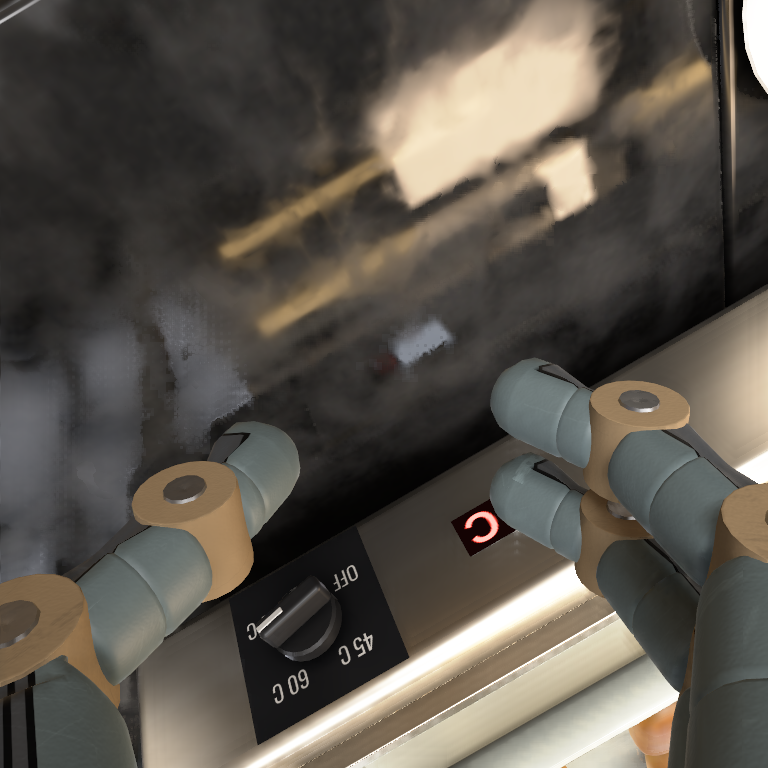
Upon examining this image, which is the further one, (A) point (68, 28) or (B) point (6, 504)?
(B) point (6, 504)

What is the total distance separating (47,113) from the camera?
0.230 m

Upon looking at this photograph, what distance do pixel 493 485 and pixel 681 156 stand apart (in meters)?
0.289

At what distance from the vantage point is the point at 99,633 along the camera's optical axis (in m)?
0.079

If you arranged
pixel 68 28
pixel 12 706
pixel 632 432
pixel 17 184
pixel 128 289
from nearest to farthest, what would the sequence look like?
pixel 12 706
pixel 632 432
pixel 68 28
pixel 17 184
pixel 128 289

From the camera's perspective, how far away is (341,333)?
1.082ft

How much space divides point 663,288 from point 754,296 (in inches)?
1.89

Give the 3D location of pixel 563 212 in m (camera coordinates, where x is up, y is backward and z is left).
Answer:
(0.087, -0.332, -0.091)

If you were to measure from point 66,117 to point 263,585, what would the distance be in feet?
0.831

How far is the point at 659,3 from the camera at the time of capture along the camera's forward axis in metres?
0.283

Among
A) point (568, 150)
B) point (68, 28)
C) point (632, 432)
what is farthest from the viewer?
point (568, 150)

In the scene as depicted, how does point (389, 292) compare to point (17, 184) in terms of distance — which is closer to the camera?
point (17, 184)

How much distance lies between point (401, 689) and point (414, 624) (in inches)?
1.17

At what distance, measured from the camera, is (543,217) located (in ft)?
1.081

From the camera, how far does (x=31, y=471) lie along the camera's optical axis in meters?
0.316

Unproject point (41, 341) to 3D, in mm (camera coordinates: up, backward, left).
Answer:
(18, -279, 146)

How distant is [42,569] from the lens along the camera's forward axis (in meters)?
0.356

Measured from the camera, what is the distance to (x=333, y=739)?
1.039ft

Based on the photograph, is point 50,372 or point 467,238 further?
point 467,238

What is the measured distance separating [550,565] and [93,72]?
0.279m

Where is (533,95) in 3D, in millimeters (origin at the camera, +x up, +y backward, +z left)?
(127, -288, -66)

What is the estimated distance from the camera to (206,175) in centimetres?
26.1

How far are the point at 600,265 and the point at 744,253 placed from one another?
10.5 centimetres
